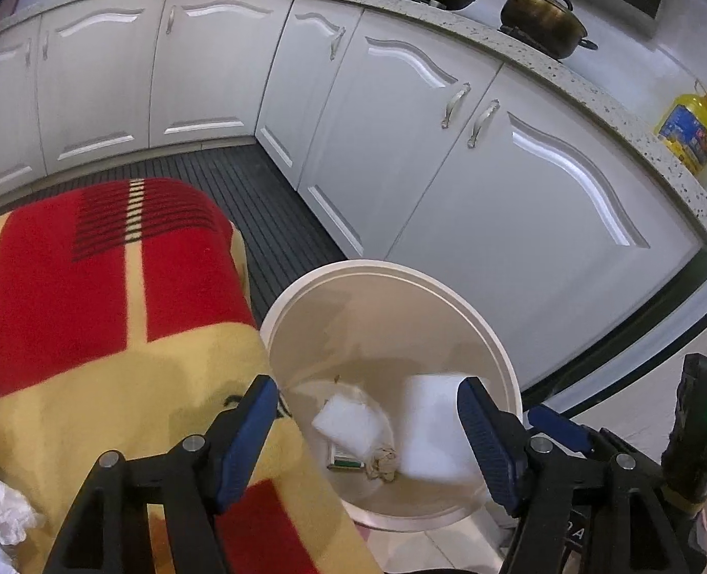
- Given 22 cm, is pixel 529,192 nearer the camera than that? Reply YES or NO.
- NO.
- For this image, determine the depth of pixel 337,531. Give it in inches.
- Approx. 4.6 in.
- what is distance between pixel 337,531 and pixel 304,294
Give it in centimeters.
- Approx. 20.9 cm.
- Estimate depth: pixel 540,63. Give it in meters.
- Approx. 0.337 m.
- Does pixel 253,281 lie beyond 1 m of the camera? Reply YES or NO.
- NO.
